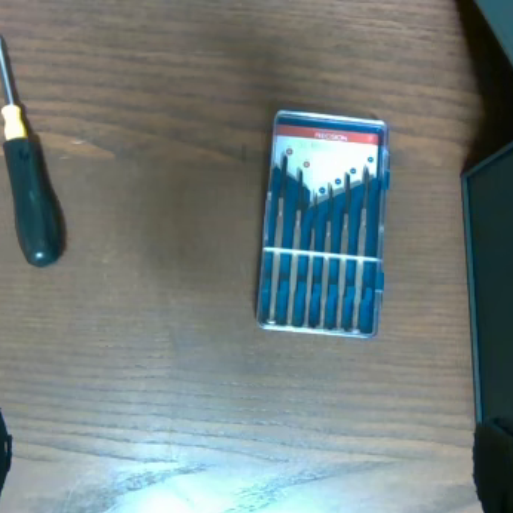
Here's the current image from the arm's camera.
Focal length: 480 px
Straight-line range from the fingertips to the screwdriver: 23 cm.
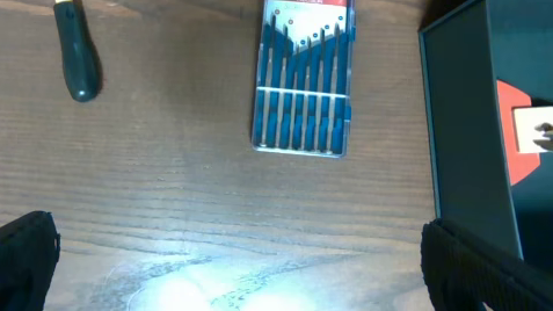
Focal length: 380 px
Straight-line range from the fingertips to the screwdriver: 23 cm.
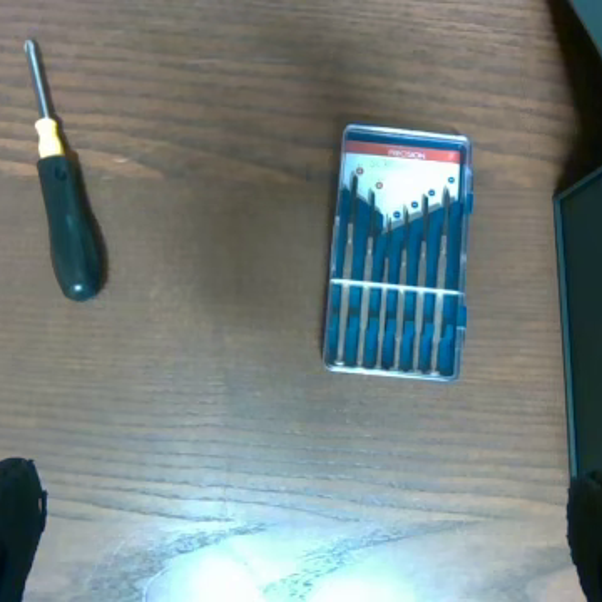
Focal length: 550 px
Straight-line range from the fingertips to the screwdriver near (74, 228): 23 cm.
